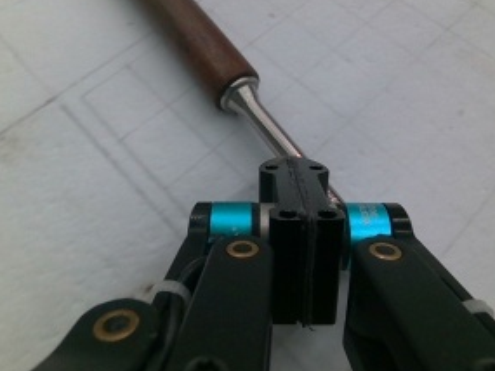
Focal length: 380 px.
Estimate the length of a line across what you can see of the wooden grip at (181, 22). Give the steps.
Physical size ≈ 1.5 cm
Endpoints: (167, 33), (200, 9)
Size in pixels = sqrt((200 - 167)^2 + (33 - 9)^2) = 41 px
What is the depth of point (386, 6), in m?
0.148
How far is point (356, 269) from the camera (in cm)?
6.8
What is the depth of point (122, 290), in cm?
10.2
